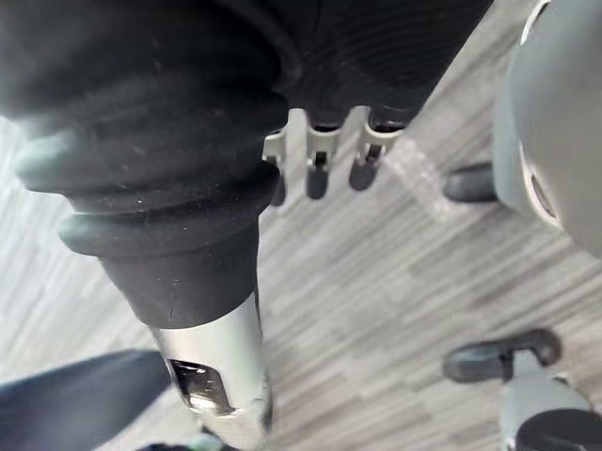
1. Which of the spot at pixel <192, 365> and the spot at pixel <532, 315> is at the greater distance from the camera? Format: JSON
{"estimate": "spot at pixel <532, 315>"}
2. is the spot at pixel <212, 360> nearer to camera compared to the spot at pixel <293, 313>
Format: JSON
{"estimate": true}
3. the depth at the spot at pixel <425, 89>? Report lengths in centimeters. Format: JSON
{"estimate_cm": 9.4}
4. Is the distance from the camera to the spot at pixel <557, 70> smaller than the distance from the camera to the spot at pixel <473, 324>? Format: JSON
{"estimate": true}
